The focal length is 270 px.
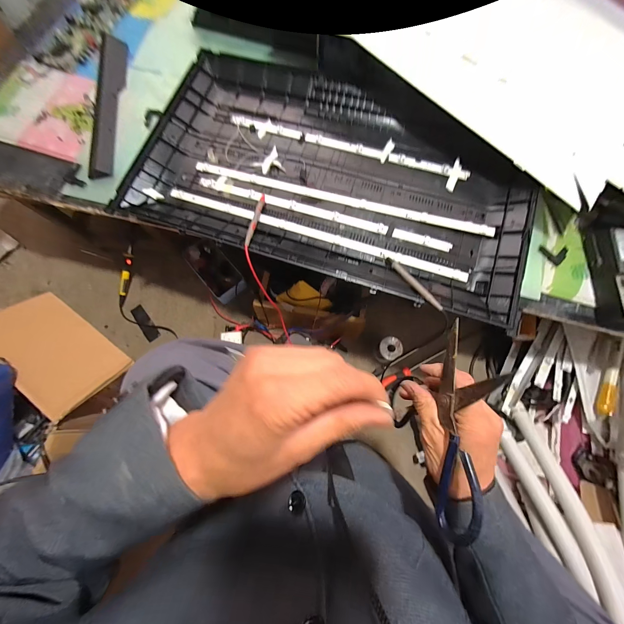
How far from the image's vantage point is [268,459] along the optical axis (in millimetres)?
157

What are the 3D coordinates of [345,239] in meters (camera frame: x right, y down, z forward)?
(0.060, -0.132, 0.494)

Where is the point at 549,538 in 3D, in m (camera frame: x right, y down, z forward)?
(0.426, 0.406, 0.484)

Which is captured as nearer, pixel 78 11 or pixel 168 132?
pixel 168 132

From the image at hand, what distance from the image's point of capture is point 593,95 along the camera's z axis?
498mm

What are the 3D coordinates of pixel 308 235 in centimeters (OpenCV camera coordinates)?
(-0.7, -14.3, 50.4)

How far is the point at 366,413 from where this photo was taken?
0.171 meters

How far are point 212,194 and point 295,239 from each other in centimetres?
19.8

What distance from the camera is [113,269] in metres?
0.815

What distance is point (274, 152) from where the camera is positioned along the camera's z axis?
548 mm

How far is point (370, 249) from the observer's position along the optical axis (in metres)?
0.489

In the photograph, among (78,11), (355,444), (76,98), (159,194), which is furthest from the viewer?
(78,11)

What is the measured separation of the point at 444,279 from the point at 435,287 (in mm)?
29

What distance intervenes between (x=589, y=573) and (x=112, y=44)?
1408 mm

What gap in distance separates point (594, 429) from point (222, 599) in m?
0.803

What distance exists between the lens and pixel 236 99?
58.5 cm

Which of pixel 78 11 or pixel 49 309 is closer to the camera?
pixel 49 309

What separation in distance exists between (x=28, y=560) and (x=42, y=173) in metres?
0.672

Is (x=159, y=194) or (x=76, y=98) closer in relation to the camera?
(x=159, y=194)

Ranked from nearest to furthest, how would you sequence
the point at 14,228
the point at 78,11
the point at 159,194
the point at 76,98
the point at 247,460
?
the point at 247,460 → the point at 159,194 → the point at 76,98 → the point at 78,11 → the point at 14,228

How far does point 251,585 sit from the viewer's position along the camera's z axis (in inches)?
7.86

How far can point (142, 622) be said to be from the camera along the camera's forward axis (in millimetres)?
170

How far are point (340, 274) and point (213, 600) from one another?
0.385 meters
